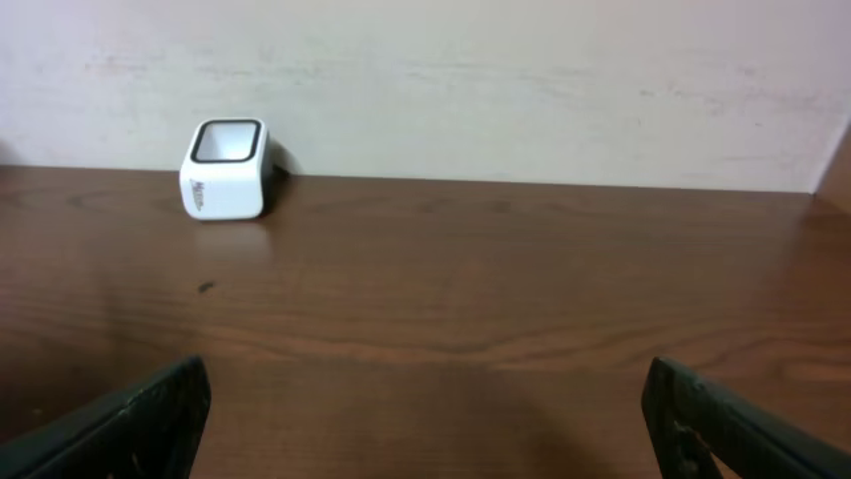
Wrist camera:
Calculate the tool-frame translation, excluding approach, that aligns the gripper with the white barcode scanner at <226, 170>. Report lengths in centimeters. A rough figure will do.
22 cm left, 6 cm down
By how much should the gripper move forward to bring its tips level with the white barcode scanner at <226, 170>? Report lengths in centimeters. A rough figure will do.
39 cm
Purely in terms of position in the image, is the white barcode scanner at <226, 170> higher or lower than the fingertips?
higher
